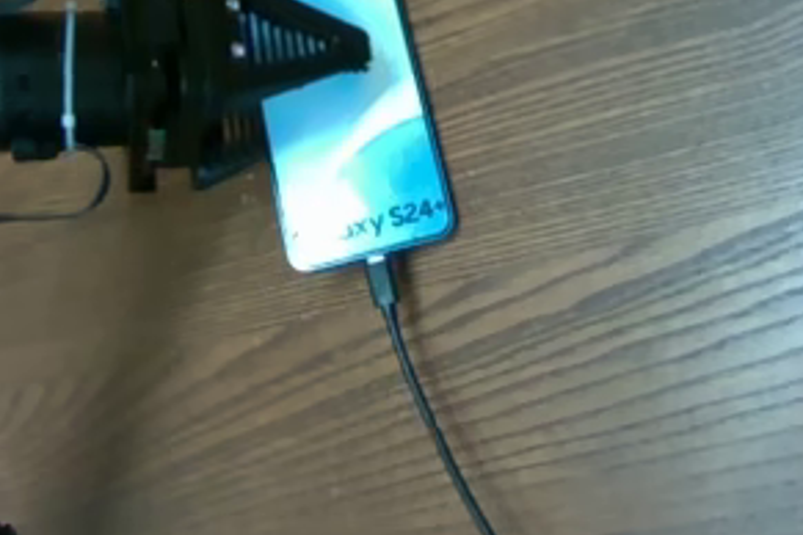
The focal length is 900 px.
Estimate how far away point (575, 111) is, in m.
0.376
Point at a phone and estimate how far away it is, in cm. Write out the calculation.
Location: (360, 175)
Edge pixels: (262, 117), (420, 79)
Apparent size = √((420 − 262)² + (117 − 79)²) = 163 px
Real size ≈ 7.7 cm
Distance = focal length × real size / apparent size = 900 × 7.7 / 163 = 42.5 cm
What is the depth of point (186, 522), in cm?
46.2
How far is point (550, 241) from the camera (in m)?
0.375
